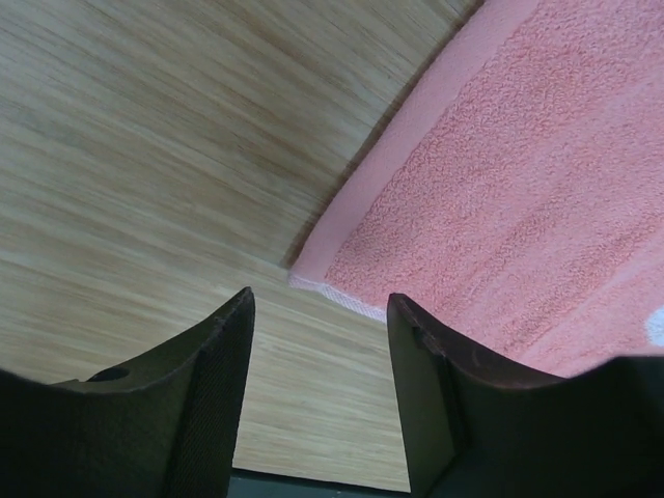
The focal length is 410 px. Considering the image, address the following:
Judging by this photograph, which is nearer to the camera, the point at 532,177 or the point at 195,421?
the point at 195,421

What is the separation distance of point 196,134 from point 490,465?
11.7cm

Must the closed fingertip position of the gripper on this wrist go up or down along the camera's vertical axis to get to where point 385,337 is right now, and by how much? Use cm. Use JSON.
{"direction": "down", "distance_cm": 2.4}

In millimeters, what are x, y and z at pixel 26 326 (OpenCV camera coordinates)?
(-118, 29, 155)

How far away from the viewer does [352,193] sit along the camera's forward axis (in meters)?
0.150

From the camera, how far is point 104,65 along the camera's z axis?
0.112m

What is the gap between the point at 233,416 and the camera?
115 millimetres

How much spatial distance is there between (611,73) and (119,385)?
6.94 inches

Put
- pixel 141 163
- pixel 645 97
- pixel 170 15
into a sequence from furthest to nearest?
pixel 645 97 → pixel 141 163 → pixel 170 15

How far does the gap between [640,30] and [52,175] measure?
0.198 meters

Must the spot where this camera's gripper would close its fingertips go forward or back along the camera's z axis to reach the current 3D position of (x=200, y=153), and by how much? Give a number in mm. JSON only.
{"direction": "back", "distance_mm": 18}

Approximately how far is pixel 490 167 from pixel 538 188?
2.7 centimetres

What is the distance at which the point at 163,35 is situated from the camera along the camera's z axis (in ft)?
0.364

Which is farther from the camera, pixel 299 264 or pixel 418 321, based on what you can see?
pixel 299 264

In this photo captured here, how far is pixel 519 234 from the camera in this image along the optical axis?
0.178 m

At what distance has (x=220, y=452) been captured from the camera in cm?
10.0

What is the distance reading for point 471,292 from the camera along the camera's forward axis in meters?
0.191

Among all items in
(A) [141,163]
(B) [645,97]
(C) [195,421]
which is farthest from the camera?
(B) [645,97]

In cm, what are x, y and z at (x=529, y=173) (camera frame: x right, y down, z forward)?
(7.8, -3.1, 16.1)

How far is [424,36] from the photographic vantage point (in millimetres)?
125

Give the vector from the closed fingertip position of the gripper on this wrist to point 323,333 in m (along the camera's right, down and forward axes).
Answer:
(-0.001, 0.020, 0.039)

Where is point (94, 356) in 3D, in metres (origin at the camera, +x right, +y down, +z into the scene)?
(-0.100, 0.044, 0.169)

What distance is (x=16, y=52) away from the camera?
0.349 ft

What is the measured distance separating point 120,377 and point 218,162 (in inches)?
3.10

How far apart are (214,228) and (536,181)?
128mm

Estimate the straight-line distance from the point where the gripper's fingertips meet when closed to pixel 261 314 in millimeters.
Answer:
38

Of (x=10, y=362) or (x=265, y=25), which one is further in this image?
(x=10, y=362)
